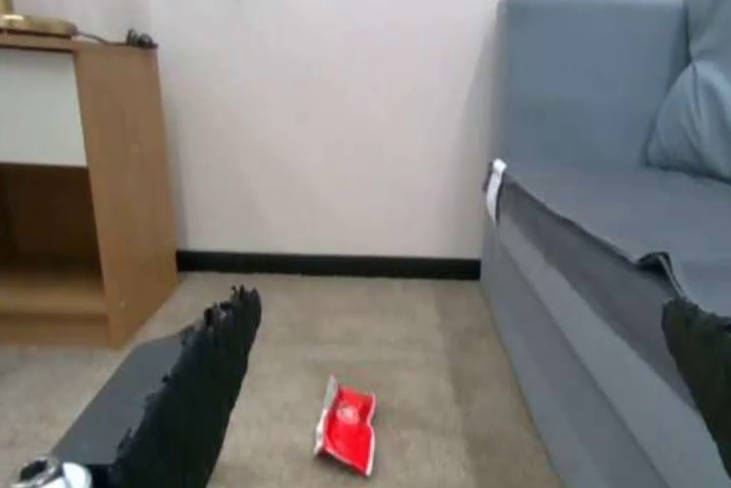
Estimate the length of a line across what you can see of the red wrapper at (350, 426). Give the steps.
Physical size ≈ 9.2 cm
Opposite edges: (320, 418), (373, 432)
Apparent size = √((373 - 320)² + (432 - 418)²) = 55 px
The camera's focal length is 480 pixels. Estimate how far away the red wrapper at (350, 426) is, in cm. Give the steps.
Distance = focal length · physical size / apparent size = 480 · 9.2 / 55 = 80.3 cm
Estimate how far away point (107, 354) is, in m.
0.96
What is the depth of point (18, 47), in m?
0.82
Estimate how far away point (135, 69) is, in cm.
103.3
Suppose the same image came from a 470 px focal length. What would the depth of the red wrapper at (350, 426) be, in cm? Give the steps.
Distance = focal length · physical size / apparent size = 470 · 9.2 / 55 = 78.6 cm
